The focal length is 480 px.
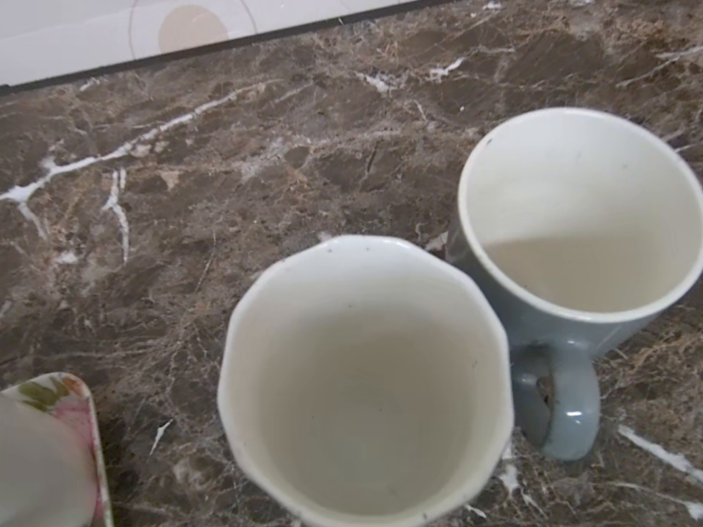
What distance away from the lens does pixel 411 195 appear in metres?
0.30

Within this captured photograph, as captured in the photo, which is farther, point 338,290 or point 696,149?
point 696,149

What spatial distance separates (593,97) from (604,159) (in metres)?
0.17

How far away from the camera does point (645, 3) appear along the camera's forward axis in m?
0.37

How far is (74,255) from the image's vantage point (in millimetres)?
290

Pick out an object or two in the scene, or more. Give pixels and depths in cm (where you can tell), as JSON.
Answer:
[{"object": "dark green mug", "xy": [365, 385]}, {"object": "grey mug", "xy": [581, 221], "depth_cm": 22.0}]

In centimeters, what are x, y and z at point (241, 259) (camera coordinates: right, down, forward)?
(-6.7, -0.2, 28.6)

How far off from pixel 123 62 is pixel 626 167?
1.241ft

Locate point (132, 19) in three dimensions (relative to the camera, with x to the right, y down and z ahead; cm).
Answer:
(-17.5, -18.0, 38.0)

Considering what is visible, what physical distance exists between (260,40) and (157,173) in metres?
0.14

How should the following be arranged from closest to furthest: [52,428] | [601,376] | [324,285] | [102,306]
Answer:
[324,285] < [52,428] < [601,376] < [102,306]

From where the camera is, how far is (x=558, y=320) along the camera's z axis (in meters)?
0.16

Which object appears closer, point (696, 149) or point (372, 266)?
point (372, 266)

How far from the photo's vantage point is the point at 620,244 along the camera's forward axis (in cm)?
20.4

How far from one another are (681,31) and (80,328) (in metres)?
0.43

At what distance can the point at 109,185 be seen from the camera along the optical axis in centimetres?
31.5

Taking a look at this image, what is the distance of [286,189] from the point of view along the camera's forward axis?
0.31m

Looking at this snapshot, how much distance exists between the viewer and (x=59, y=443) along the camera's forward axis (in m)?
0.20
